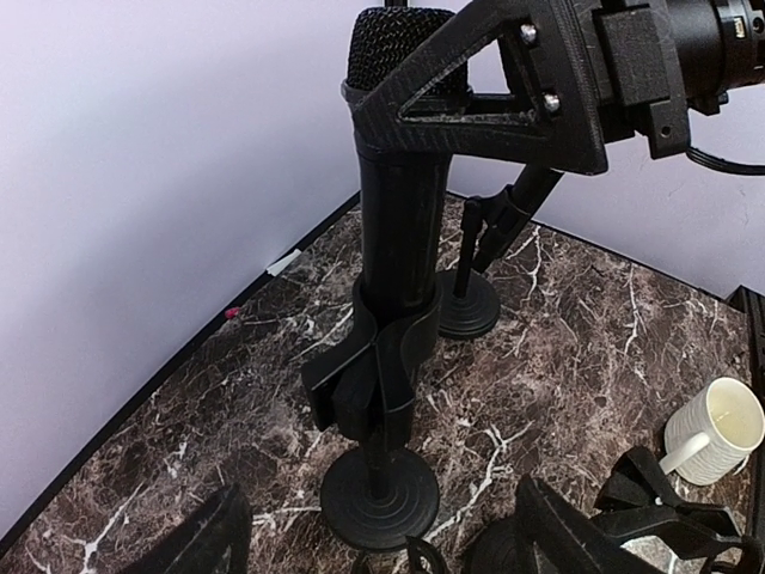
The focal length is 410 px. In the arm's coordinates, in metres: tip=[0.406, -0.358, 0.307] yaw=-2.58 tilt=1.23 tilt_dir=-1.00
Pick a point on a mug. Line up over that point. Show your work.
Mug: at (713, 433)
Spot straight below the gripper: below the image
Gap right in the image ≈ 0.327 m
Gap up in the image ≈ 0.082 m
Image right, in the arm's axes = (cos(yaw), sin(yaw)) = (cos(-2.58), sin(-2.58)) = (-0.846, -0.533)
Image up, in the arm's axes = (-sin(yaw), cos(yaw)) = (0.533, -0.846)
Move = gap right · image right + gap up · image up = 0.327 · (-0.846, -0.533) + 0.082 · (0.533, -0.846) = (-0.233, -0.244) m
New position = tip + move = (0.406, -0.358) + (-0.233, -0.244) = (0.173, -0.602) m
Length of the move = √((-0.233)² + (-0.244)²) = 0.337 m
Lined up to begin with (within 0.02 m)? 0.337 ≥ 0.02, so no
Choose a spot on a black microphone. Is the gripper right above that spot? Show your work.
Black microphone: at (402, 182)
Spot straight below the gripper: below the image
Gap right in the image ≈ 0.009 m
Gap up in the image ≈ 0.108 m
Image right, in the arm's axes = (cos(yaw), sin(yaw)) = (cos(-2.58), sin(-2.58)) = (-0.846, -0.533)
Image up, in the arm's axes = (-sin(yaw), cos(yaw)) = (0.533, -0.846)
Move = gap right · image right + gap up · image up = 0.009 · (-0.846, -0.533) + 0.108 · (0.533, -0.846) = (0.050, -0.096) m
New position = tip + move = (0.406, -0.358) + (0.050, -0.096) = (0.456, -0.454) m
Length of the move = √(0.050² + (-0.096)²) = 0.108 m
Lined up (within 0.02 m)? 0.108 ≥ 0.02, so no
